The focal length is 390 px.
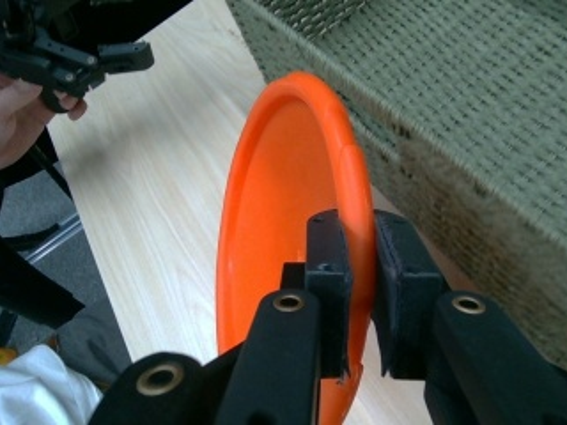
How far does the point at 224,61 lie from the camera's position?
0.48 meters

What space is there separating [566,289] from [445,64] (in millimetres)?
260

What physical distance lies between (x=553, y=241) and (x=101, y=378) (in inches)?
17.98

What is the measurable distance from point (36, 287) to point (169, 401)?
0.63 m

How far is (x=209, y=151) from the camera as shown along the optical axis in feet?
1.37

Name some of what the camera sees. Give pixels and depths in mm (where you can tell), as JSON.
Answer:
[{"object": "basket", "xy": [543, 151], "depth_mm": 282}, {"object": "orange plate", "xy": [287, 193]}]

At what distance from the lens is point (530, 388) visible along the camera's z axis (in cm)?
4.7

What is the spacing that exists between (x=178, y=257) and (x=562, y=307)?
0.30 metres

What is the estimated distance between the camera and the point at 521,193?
27.4 cm

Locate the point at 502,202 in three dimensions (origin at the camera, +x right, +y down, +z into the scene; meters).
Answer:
(0.098, -0.004, 0.164)

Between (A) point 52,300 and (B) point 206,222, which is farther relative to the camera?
(A) point 52,300

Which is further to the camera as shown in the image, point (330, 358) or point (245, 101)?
point (245, 101)

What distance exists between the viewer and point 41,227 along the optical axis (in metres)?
1.63

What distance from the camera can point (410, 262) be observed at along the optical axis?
0.07 meters

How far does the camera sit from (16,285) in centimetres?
55.3

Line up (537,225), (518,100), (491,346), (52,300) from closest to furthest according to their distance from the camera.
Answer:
(491,346) → (537,225) → (518,100) → (52,300)

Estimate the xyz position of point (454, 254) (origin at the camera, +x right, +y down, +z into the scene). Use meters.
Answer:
(0.119, 0.029, 0.257)

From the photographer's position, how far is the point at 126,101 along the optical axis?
513mm
